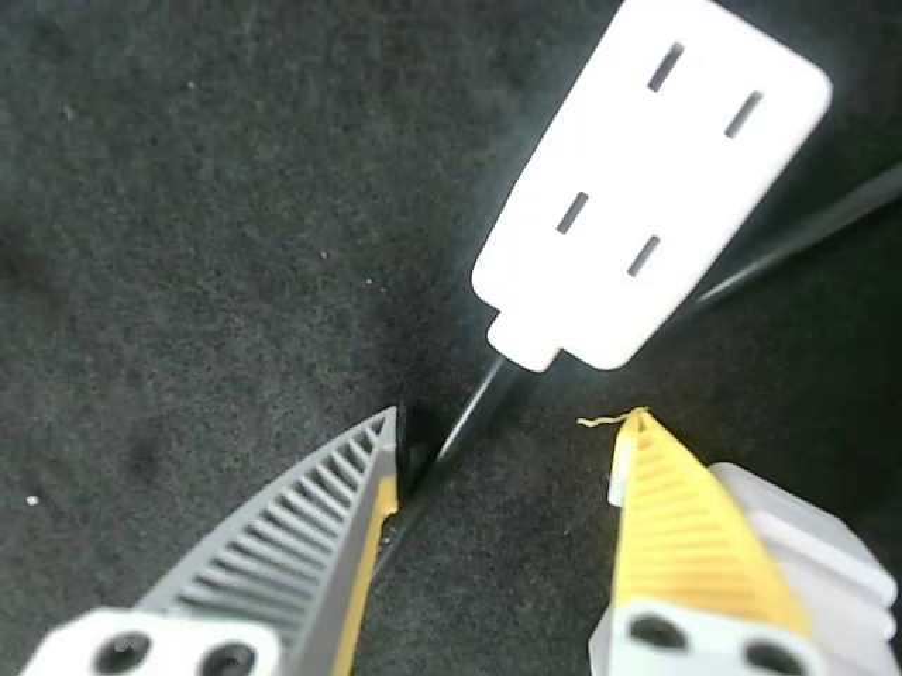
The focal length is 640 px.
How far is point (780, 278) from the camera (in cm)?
10.8
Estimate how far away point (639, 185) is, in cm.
9.0
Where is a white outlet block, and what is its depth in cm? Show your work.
Pixel: (649, 183)
Edge pixels: (542, 138), (722, 249)
Span in the image = √((722 - 542)² + (249 - 138)²) = 211 px
True span ≈ 3.0 cm
Depth = focal length · true span / span in the image = 640 · 3.0 / 211 = 9.1 cm
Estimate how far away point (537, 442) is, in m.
0.121
